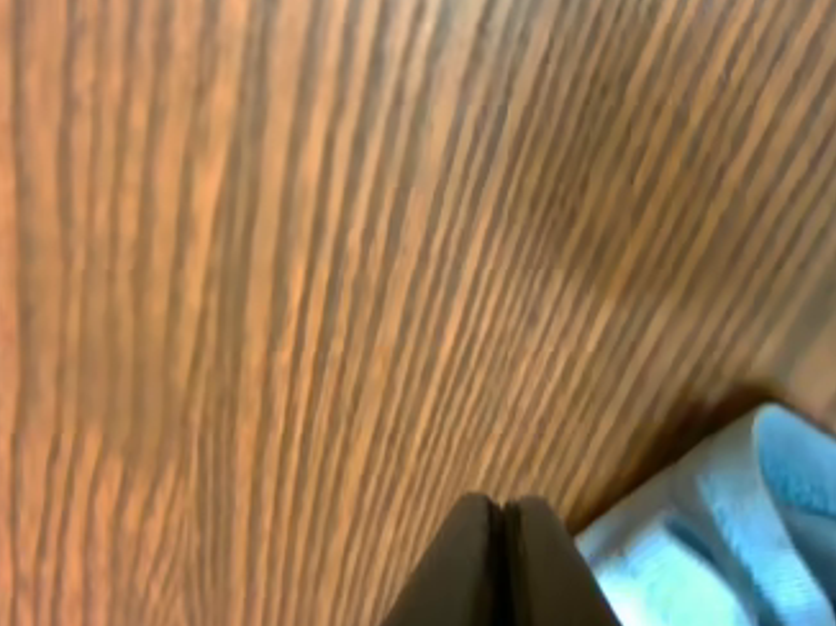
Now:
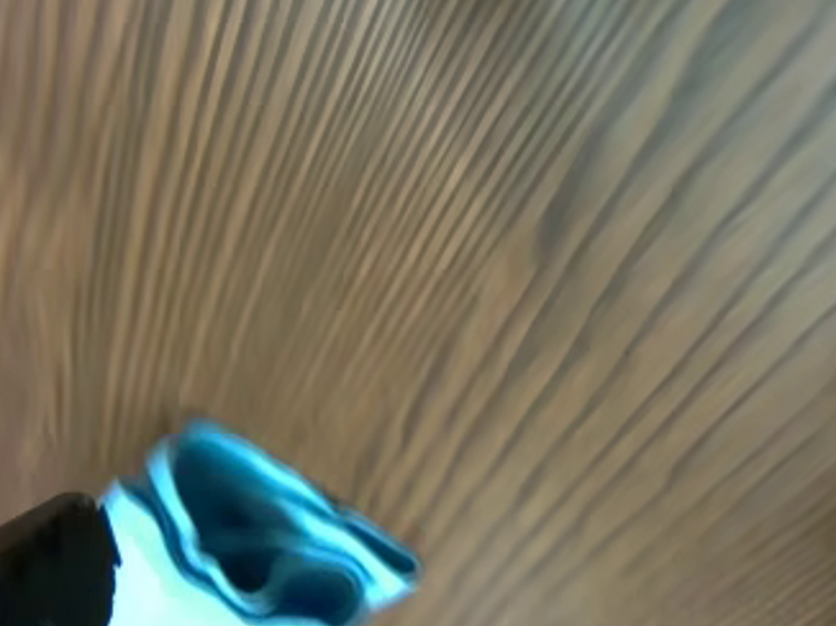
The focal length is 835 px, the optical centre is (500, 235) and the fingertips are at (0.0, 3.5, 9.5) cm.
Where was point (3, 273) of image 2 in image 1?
[109, 555]
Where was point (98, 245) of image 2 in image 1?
[202, 521]
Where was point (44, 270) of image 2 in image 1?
[150, 550]
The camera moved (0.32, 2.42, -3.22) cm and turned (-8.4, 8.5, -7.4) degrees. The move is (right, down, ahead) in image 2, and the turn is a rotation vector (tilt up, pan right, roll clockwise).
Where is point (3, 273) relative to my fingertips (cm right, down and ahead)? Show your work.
Same point in image 1: (109, 555)
Lens distortion: small
Corrected for the turn = (109, 555) rotated by (8.4, -8.5, 7.4) degrees = (-67, 380)
Disparity in y = 380 − 273 = 107 px
Pixels from centre = 380 − 235 = 145 px
Depth = (focal length × move down − pixels from centre × move ahead) ÷ disparity = (835 × 2.42 − 145 × (-3.22)) ÷ 107 = (2020.7 − (-466.9)) ÷ 107 = 2487.6 ÷ 107 = 23.2 cm
Right of the camera = (x − centre x) × depth ÷ focal length = (3 − 500) × 23.2 ÷ 835 = -13.8 cm
Down from the camera = (y − centre y) × depth ÷ focal length = (273 − 235) × 23.2 ÷ 835 = 1.1 cm
From the fingertips = (right, down, depth) − fingertips = (-13.8, 1.1, 23.2) − (0.0, 3.5, 9.5) = (-13.8, -2.4, 13.7) cm
Is that point where the fingertips would close? no
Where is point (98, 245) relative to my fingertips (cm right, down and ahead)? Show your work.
Same point in image 1: (202, 521)
Lens distortion: small
Corrected for the turn = (202, 521) rotated by (8.4, -8.5, 7.4) degrees = (39, 355)
Disparity in y = 355 − 245 = 110 px
Pixels from centre = 355 − 235 = 120 px
Depth = (focal length × move down − pixels from centre × move ahead) ÷ disparity = (835 × 2.42 − 120 × (-3.22)) ÷ 110 = (2020.7 − (-386.4)) ÷ 110 = 2407.1 ÷ 110 = 21.9 cm
Right of the camera = (x − centre x) × depth ÷ focal length = (98 − 500) × 21.9 ÷ 835 = -10.5 cm
Down from the camera = (y − centre y) × depth ÷ focal length = (245 − 235) × 21.9 ÷ 835 = 0.3 cm
From the fingertips = (right, down, depth) − fingertips = (-10.5, 0.3, 21.9) − (0.0, 3.5, 9.5) = (-10.5, -3.2, 12.4) cm
Is that point where the fingertips would close? no
